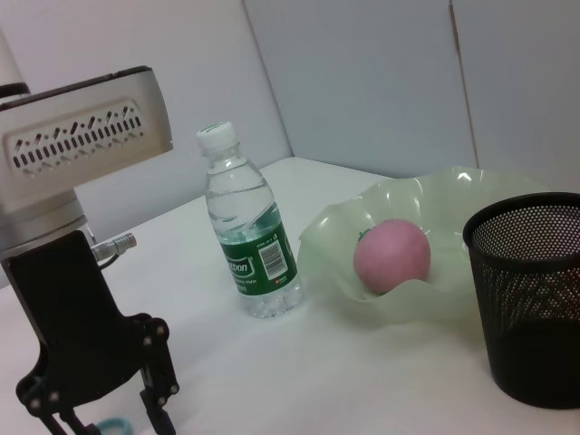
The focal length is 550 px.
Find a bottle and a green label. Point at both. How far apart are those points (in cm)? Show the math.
Bottle: pixel (242, 208), depth ≈ 45.9 cm
Green label: pixel (263, 265), depth ≈ 47.4 cm
Difference across the image ≈ 5.1 cm
Depth difference = 47.4 − 45.9 = 1.5 cm
Total distance = √(difference across the image² + depth difference²) = √(5.1² + 1.5²) = 5.3 cm
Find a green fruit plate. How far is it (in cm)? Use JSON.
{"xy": [439, 201], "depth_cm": 54.2}
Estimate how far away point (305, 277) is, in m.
0.55
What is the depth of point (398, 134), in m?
0.69
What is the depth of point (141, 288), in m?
0.64
